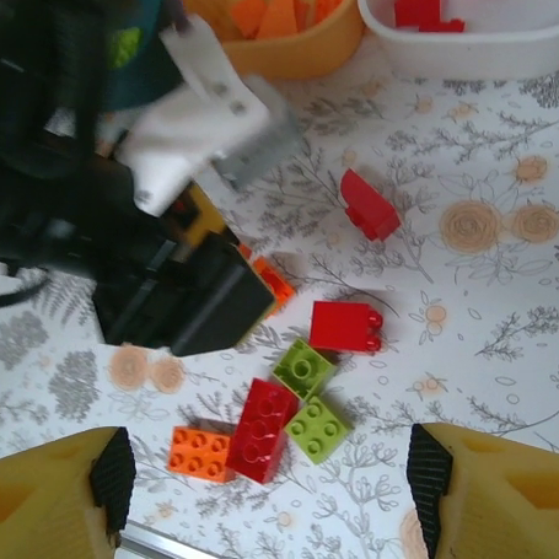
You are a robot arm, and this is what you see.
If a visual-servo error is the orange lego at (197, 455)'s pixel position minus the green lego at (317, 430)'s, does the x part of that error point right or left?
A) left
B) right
A)

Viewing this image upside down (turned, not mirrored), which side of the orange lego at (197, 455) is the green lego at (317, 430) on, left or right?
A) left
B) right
A)

